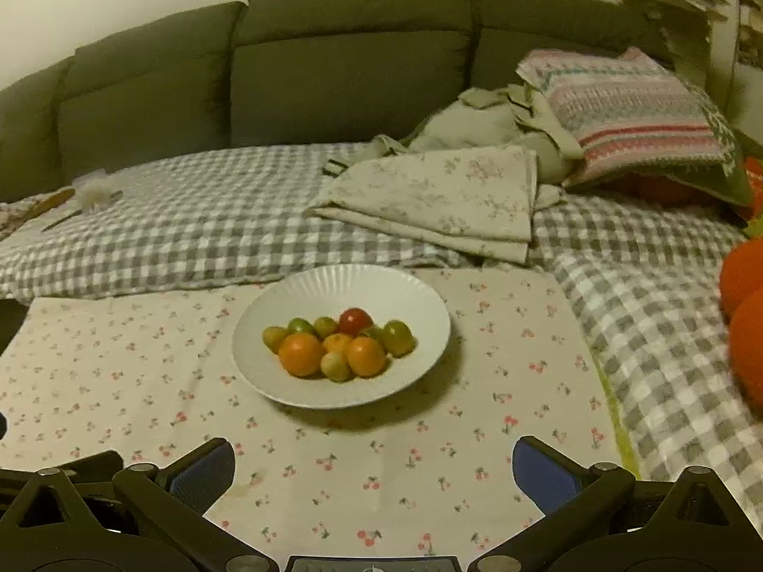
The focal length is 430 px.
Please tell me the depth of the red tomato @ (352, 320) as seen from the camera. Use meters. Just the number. 0.420
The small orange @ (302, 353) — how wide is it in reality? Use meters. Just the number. 0.039
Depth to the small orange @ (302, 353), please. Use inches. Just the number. 14.9
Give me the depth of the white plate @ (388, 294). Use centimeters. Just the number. 46.1
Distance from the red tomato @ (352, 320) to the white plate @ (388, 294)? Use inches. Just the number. 2.4
